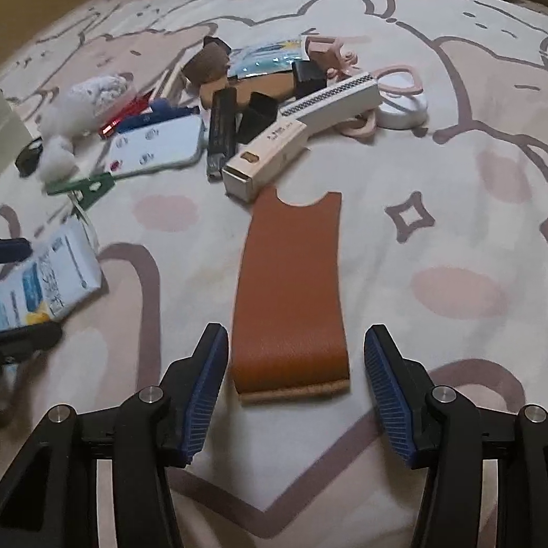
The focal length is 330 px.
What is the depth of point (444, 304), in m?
0.140
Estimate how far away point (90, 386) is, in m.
0.132
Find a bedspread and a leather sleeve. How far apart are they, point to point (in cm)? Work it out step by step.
Bedspread: pixel (531, 161), depth ≈ 18.6 cm
Leather sleeve: pixel (289, 298), depth ≈ 13.4 cm
Gap across the image ≈ 19.3 cm
Depth gap = 18.6 − 13.4 = 5.2 cm
Straight-line distance = √(gap across the image² + depth gap²) = √(19.3² + 5.2²) = 20.0 cm
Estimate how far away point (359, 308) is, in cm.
14.4
